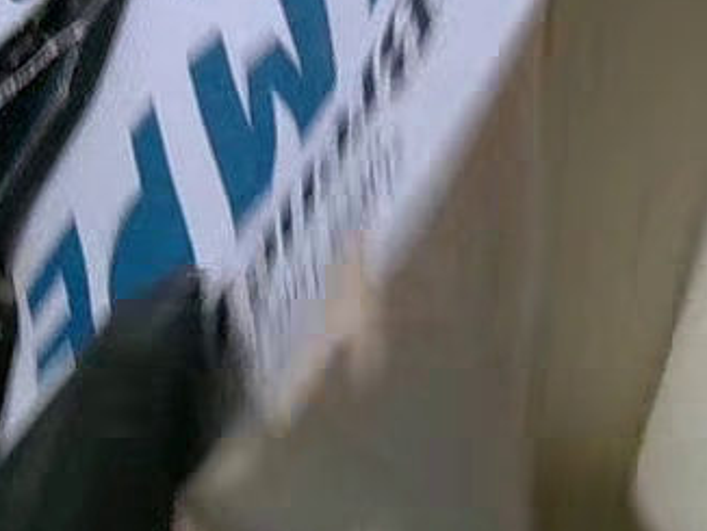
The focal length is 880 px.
What distance is point <155, 363> from the camera at, in m? Digits only.
Answer: 0.085
How much is the distance from point <152, 356> to point <137, 445>, in m? Digits only.
Answer: 0.009
Point <263, 76> vs point <79, 187>, which is nearer the lens?
Answer: point <263, 76>
Which is at less depth: point <220, 347> or point <137, 445>?
Answer: point <137, 445>
